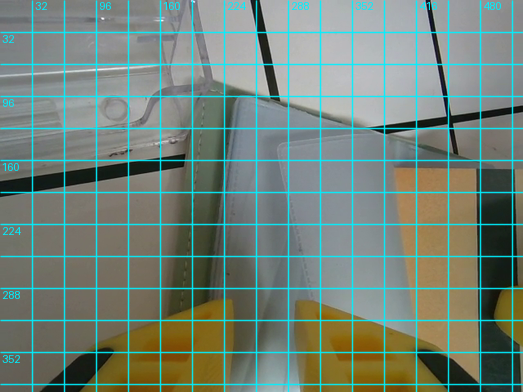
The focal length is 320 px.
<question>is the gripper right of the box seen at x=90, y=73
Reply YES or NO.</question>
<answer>YES</answer>
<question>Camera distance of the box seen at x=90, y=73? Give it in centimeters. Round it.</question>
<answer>9 centimetres</answer>
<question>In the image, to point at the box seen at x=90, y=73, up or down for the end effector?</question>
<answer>up</answer>
